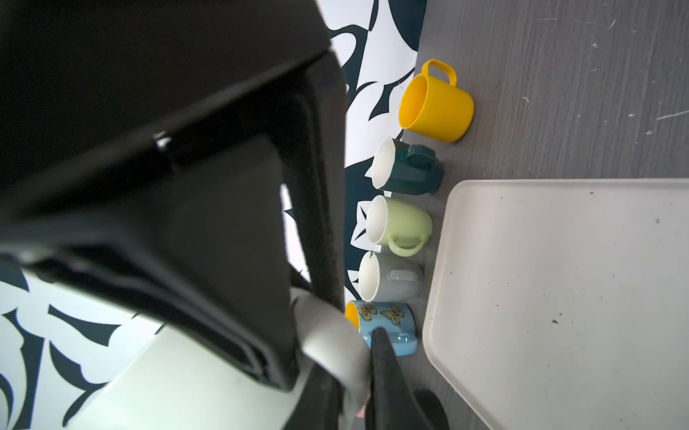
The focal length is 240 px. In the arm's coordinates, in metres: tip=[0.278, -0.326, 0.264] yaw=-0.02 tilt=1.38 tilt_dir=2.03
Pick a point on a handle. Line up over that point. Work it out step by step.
Handle: at (336, 346)
Where the gripper would land: (673, 356)
Offset right in the picture: about 0.020 m, ignoring height (the point only appears left of the landing spot because of the viewpoint)
Offset up in the picture: about -0.003 m
Picture right, in the arm's axes = (cos(yaw), sin(yaw)) = (cos(-0.02), sin(-0.02)) = (1.000, -0.020)
Picture up, in the arm's axes = (-sin(yaw), cos(yaw)) = (0.020, 1.000)
Move = offset right * picture right + offset up * picture up = 0.020 * (1.000, -0.020) + (-0.003) * (0.020, 1.000) = (0.020, -0.003) m
New position = tip + move = (0.278, -0.326) + (0.020, -0.003) = (0.298, -0.329) m
Length of the move = sqrt(0.020^2 + (-0.003)^2) = 0.02022 m
Lined up already (within 0.02 m)? 0.02022 >= 0.02, so no
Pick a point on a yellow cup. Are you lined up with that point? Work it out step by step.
Yellow cup: at (436, 106)
Where the gripper would land: (673, 356)
Offset right in the picture: about -0.060 m
Offset up in the picture: about 0.311 m
Picture right, in the arm's axes = (cos(yaw), sin(yaw)) = (cos(-0.02), sin(-0.02)) = (1.000, -0.020)
Picture up, in the arm's axes = (-sin(yaw), cos(yaw)) = (0.020, 1.000)
Move = offset right * picture right + offset up * picture up = -0.060 * (1.000, -0.020) + 0.311 * (0.020, 1.000) = (-0.054, 0.312) m
New position = tip + move = (0.278, -0.326) + (-0.054, 0.312) = (0.224, -0.014) m
Length of the move = sqrt((-0.054)^2 + 0.312^2) = 0.317 m
Lined up (within 0.02 m)? 0.317 >= 0.02, so no
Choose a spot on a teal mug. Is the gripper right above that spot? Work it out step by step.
Teal mug: at (406, 175)
Where the gripper would land: (673, 356)
Offset right in the picture: about -0.149 m
Offset up in the picture: about 0.252 m
Picture right, in the arm's axes = (cos(yaw), sin(yaw)) = (cos(-0.02), sin(-0.02)) = (1.000, -0.020)
Picture up, in the arm's axes = (-sin(yaw), cos(yaw)) = (0.020, 1.000)
Move = offset right * picture right + offset up * picture up = -0.149 * (1.000, -0.020) + 0.252 * (0.020, 1.000) = (-0.144, 0.255) m
New position = tip + move = (0.278, -0.326) + (-0.144, 0.255) = (0.134, -0.071) m
Length of the move = sqrt((-0.144)^2 + 0.255^2) = 0.293 m
Lined up (within 0.02 m)? 0.293 >= 0.02, so no
